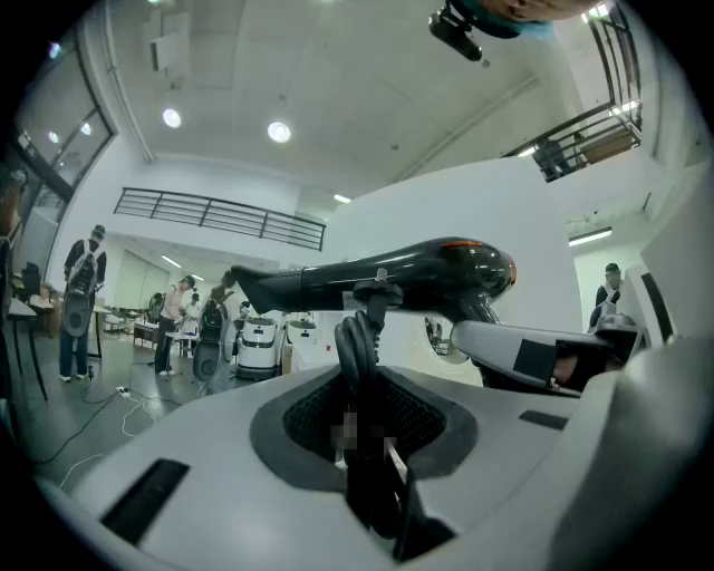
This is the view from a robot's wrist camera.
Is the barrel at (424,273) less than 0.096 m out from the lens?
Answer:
no
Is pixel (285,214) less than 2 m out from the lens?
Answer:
no
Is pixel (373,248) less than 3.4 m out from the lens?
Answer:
yes
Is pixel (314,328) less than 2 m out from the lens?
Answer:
no
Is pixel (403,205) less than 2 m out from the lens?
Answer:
yes
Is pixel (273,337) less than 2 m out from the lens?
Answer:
no
